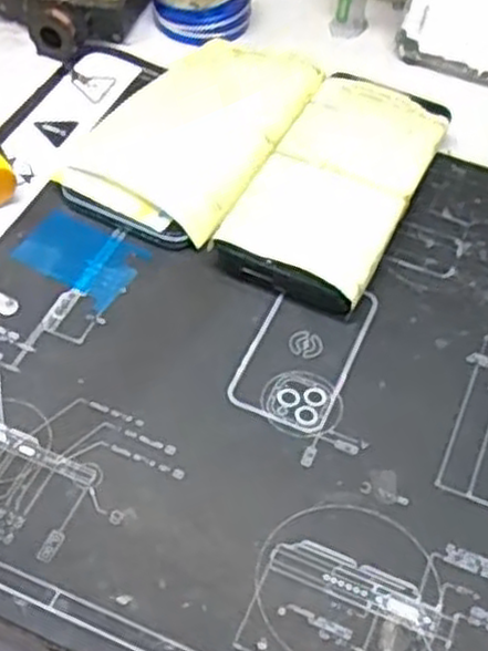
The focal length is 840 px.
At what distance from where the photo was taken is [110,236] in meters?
0.437

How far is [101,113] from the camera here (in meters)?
0.501

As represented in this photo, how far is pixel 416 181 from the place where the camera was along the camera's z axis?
1.487ft

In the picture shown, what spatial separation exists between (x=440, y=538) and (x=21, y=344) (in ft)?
0.677

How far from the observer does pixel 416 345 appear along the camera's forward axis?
0.402m

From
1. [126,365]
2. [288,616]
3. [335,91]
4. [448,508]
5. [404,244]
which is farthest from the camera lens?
[335,91]

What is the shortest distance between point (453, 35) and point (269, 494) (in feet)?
1.075

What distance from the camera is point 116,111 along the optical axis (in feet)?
1.588

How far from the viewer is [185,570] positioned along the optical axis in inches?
12.85

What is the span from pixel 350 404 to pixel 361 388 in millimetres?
11

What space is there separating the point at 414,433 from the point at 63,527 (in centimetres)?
15.7

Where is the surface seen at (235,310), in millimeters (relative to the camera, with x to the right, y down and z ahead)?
(-4, -7, 408)

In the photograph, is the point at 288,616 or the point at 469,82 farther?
the point at 469,82

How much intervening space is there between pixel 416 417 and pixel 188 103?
22.7cm

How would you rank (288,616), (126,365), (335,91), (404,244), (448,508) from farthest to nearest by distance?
1. (335,91)
2. (404,244)
3. (126,365)
4. (448,508)
5. (288,616)

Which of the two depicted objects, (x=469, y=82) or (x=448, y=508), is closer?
(x=448, y=508)

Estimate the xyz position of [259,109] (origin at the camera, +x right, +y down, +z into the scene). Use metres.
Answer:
(0.009, -0.121, 0.479)

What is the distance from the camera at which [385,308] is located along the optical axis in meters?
0.416

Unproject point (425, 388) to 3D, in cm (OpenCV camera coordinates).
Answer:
(8.4, 2.9, 38.8)

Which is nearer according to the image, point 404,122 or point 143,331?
point 143,331

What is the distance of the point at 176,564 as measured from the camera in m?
0.328

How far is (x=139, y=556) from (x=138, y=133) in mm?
244

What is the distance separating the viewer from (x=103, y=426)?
0.366 meters
